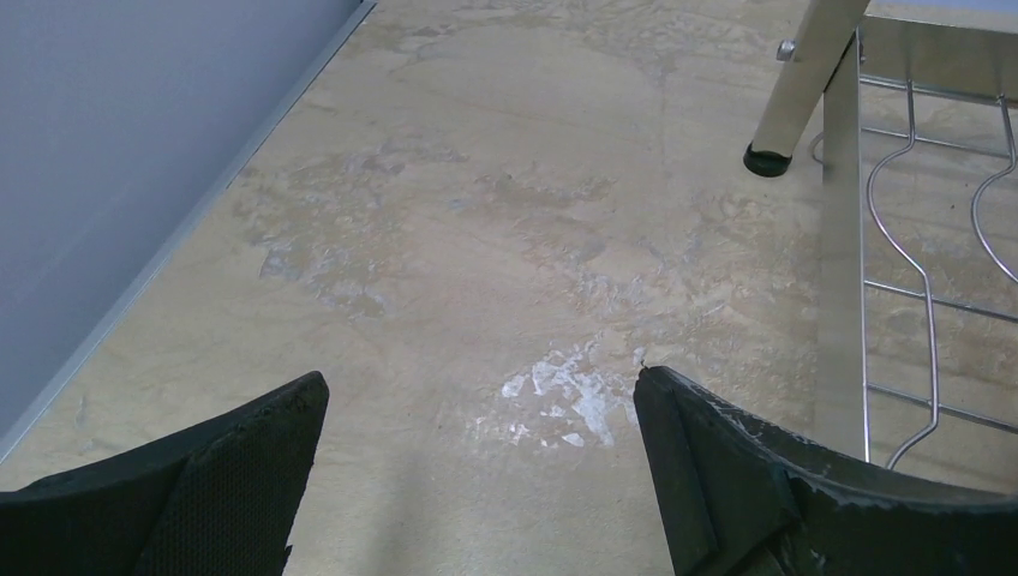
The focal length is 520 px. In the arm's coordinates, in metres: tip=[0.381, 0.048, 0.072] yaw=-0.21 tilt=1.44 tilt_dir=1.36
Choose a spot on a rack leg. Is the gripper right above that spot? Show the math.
Rack leg: pixel (814, 53)
Spot straight below the gripper: (503, 451)
Error right in the picture ≈ 0.138 m
Error up in the picture ≈ 0.146 m
Picture right, in the arm's axes = (cos(yaw), sin(yaw)) = (cos(-0.21), sin(-0.21)) = (0.978, -0.208)
Picture up, in the arm's axes = (-sin(yaw), cos(yaw)) = (0.208, 0.978)
Move = error right × picture right + error up × picture up = 0.138 × (0.978, -0.208) + 0.146 × (0.208, 0.978) = (0.165, 0.114) m
Target = tip + move = (0.381, 0.048) + (0.165, 0.114) = (0.546, 0.162) m
Distance to move = √(0.165² + 0.114²) = 0.201 m
Lined up (within 0.02 m)? 0.201 ≥ 0.02, so no
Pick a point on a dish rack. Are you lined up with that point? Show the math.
Dish rack: pixel (854, 51)
Spot straight below the gripper: (503, 451)
Error right in the picture ≈ 0.148 m
Error up in the picture ≈ 0.137 m
Picture right, in the arm's axes = (cos(yaw), sin(yaw)) = (cos(-0.21), sin(-0.21)) = (0.978, -0.208)
Picture up, in the arm's axes = (-sin(yaw), cos(yaw)) = (0.208, 0.978)
Move = error right × picture right + error up × picture up = 0.148 × (0.978, -0.208) + 0.137 × (0.208, 0.978) = (0.173, 0.103) m
Target = tip + move = (0.381, 0.048) + (0.173, 0.103) = (0.554, 0.151) m
Distance to move = √(0.173² + 0.103²) = 0.201 m
Lined up (within 0.02 m)? 0.201 ≥ 0.02, so no
